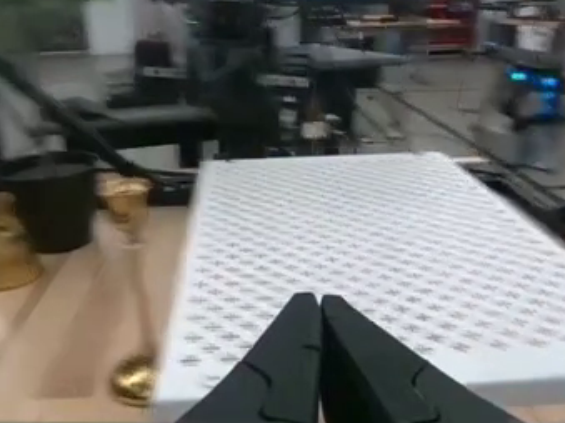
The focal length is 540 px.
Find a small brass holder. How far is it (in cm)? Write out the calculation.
Location: (9, 263)
Opposite edges: (3, 194), (12, 288)
Apparent span = √((12 − 3)² + (288 − 194)²) = 94 px
Actual span ≈ 9.9 cm
Distance from the camera = focal length × actual span ÷ apparent span = 540 × 9.9 ÷ 94 = 56.9 cm
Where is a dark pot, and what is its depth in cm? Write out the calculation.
Location: (50, 180)
Opposite edges: (48, 155), (48, 252)
Apparent span = 252 − 155 = 97 px
Actual span ≈ 11.4 cm
Distance from the camera = focal length × actual span ÷ apparent span = 540 × 11.4 ÷ 97 = 63.5 cm
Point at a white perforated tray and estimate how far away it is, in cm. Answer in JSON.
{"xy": [375, 228], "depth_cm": 33.3}
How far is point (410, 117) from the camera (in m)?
4.05
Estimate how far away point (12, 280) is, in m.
0.56
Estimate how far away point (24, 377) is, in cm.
42.4
